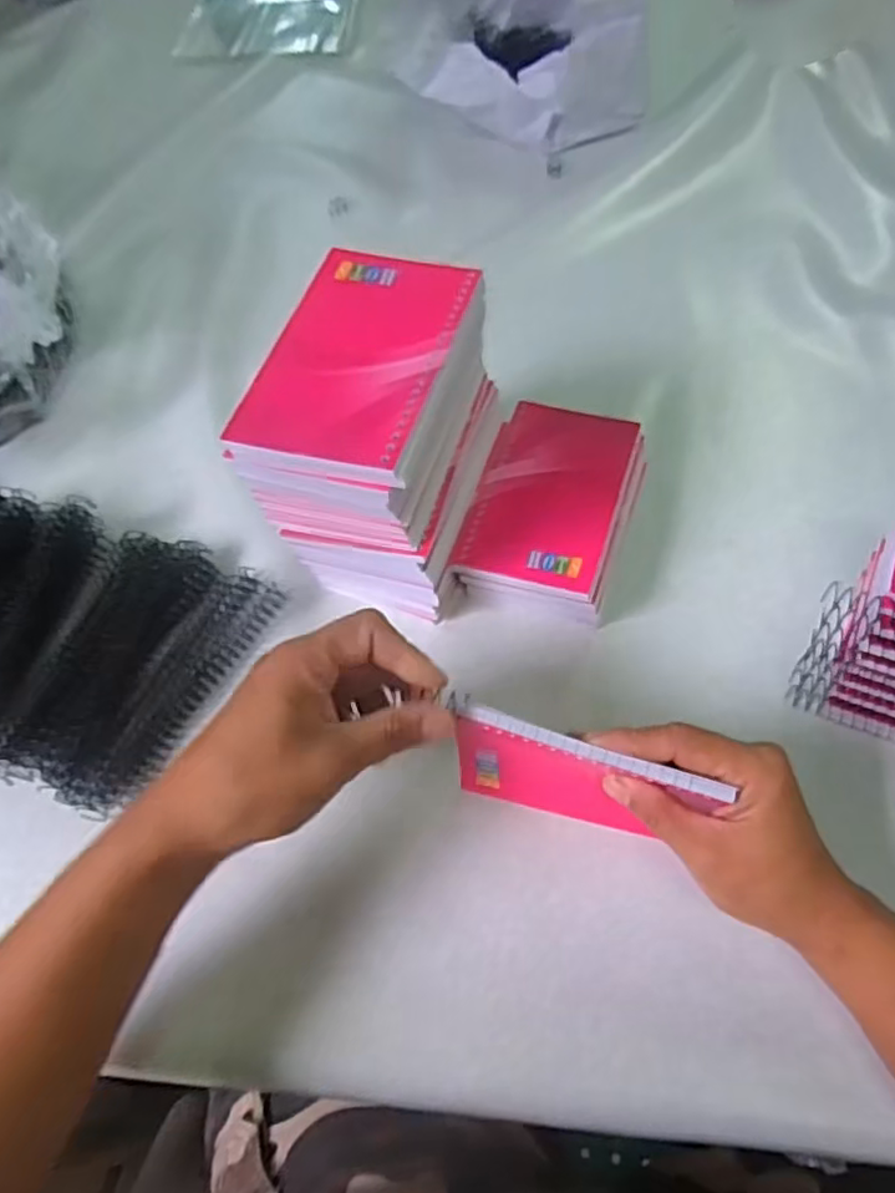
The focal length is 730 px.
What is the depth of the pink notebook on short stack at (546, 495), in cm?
43.2
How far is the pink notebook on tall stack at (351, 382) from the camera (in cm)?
33.7
